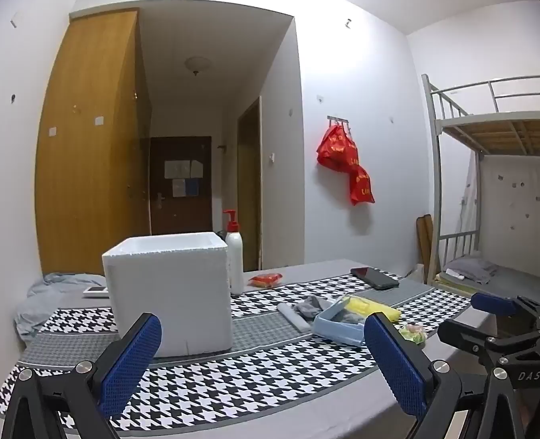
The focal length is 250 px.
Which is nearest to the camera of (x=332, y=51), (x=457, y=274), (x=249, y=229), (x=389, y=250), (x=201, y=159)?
(x=457, y=274)

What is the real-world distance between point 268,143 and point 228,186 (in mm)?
1584

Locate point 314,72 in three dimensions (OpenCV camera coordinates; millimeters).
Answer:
(345, -1145, 1633)

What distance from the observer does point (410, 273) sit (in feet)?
6.67

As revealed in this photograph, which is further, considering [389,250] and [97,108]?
[389,250]

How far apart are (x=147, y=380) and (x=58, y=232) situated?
149.6cm

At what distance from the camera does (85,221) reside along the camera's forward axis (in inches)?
47.89

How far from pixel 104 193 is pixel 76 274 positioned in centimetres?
54.9

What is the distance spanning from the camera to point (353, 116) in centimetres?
179.2

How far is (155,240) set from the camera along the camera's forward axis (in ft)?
1.41

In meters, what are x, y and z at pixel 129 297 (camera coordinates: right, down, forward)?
(-0.186, 0.100, 0.276)

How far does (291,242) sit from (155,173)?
2.85 meters

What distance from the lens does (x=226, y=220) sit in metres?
3.85

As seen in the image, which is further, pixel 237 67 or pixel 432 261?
pixel 237 67

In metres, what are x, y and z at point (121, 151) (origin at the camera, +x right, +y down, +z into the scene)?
(-1.117, -0.545, 1.577)

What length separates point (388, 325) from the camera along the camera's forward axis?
0.09 metres

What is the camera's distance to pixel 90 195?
1.22 metres

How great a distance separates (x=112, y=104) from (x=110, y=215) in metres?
0.73

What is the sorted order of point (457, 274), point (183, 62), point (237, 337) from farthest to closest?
1. point (183, 62)
2. point (457, 274)
3. point (237, 337)

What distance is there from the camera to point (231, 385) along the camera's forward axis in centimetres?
25.2

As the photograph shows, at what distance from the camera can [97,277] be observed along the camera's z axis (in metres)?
1.20

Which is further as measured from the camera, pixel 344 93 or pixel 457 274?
pixel 344 93

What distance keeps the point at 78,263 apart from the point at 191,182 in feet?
9.26
